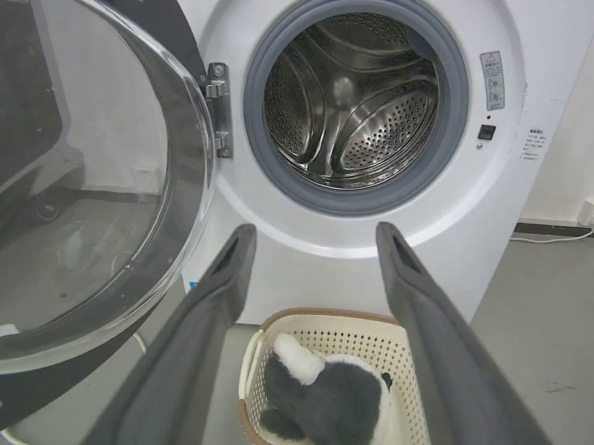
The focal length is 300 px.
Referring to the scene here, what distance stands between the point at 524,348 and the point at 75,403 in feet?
3.051

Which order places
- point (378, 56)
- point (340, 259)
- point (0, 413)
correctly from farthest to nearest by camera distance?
point (378, 56), point (340, 259), point (0, 413)

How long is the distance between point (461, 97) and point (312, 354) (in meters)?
0.462

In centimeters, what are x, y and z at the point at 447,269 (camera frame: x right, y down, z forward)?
(28.0, 8.9, 54.6)

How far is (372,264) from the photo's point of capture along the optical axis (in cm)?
55.6

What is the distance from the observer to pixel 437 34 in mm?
375

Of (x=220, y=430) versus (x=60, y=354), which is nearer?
(x=60, y=354)

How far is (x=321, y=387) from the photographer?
467 mm

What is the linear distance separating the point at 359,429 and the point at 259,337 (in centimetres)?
20.0

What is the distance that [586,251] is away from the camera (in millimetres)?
974

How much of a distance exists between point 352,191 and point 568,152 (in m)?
0.904

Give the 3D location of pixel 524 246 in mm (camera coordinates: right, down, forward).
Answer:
(813, 88, 1007)

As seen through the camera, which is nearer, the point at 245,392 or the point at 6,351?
the point at 6,351

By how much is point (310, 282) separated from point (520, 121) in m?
0.442

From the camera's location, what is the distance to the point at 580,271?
34.81 inches

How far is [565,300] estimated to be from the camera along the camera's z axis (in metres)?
0.782

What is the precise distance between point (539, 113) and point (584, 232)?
99.5 centimetres

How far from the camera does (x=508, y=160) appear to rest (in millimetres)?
431

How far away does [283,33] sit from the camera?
0.404 metres

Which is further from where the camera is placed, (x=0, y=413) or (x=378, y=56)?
(x=378, y=56)

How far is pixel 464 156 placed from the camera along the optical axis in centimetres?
45.7

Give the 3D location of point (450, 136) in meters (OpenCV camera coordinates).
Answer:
(0.237, -0.133, 0.446)

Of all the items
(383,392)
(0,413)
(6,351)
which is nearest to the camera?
(6,351)
